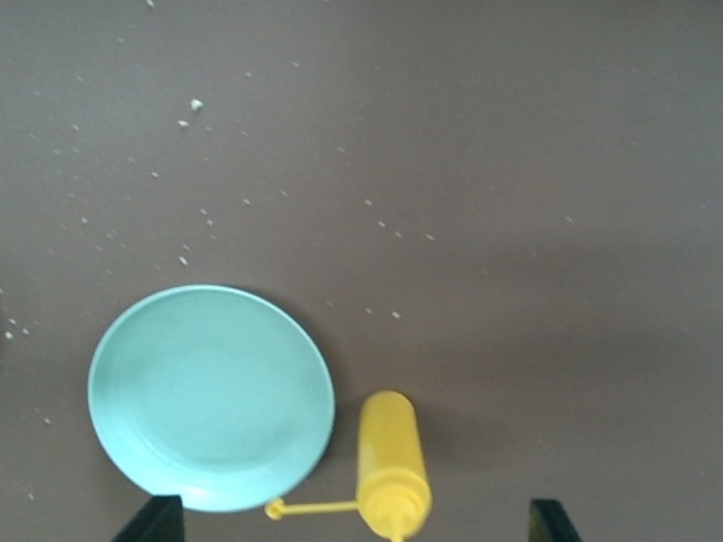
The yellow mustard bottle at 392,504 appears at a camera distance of 36.8 cm.
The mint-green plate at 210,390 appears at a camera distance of 49.9 cm.
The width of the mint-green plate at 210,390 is 19.7 cm.
